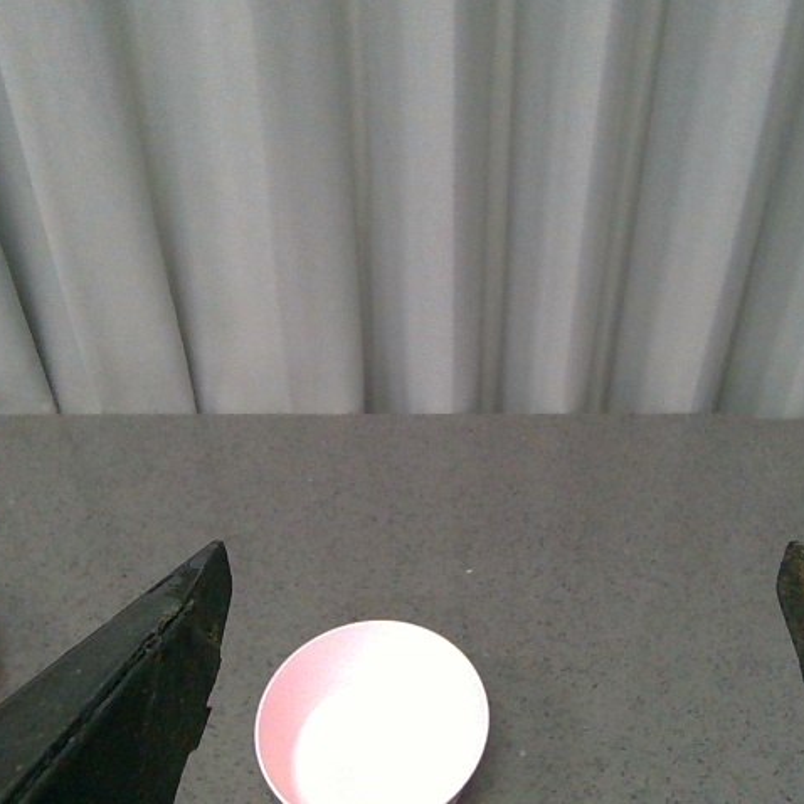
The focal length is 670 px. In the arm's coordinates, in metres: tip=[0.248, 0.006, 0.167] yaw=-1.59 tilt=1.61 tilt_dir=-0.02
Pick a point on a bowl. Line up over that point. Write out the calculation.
Bowl: at (370, 712)
Where the gripper would land: below the image
Offset right in the image ≈ -0.053 m
Offset up in the image ≈ 0.190 m
Image right, in the arm's axes = (cos(yaw), sin(yaw)) = (cos(-1.59), sin(-1.59)) = (-0.019, -1.000)
Image up, in the arm's axes = (-sin(yaw), cos(yaw)) = (1.000, -0.019)
Move = offset right × image right + offset up × image up = -0.053 × (-0.019, -1.000) + 0.190 × (1.000, -0.019) = (0.191, 0.049) m
New position = tip + move = (0.248, 0.006) + (0.191, 0.049) = (0.439, 0.055) m
Distance to move = √(0.191² + 0.049²) = 0.197 m
Already lined up (within 0.02 m)? 0.197 ≥ 0.02, so no
